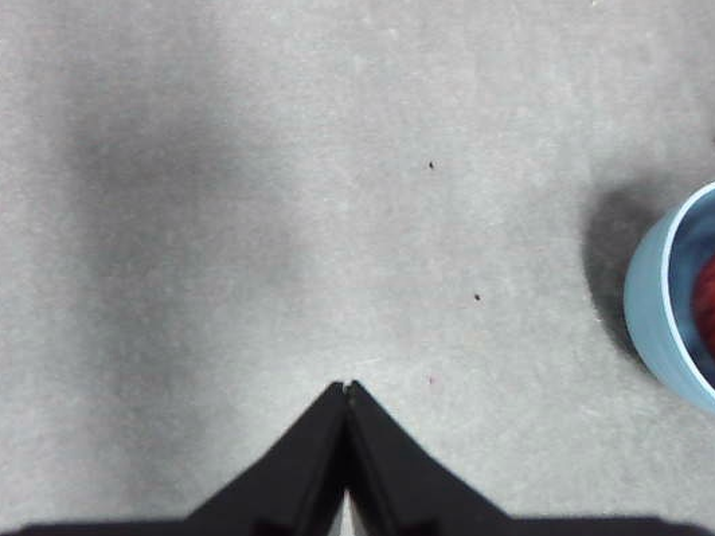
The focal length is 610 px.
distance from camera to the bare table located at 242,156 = 290 mm
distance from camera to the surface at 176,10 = 297 mm
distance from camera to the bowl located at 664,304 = 272 mm
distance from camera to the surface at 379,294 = 294 mm
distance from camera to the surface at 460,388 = 295 mm
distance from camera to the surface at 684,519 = 313 mm
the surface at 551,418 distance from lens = 305 mm
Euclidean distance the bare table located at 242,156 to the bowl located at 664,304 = 202 mm
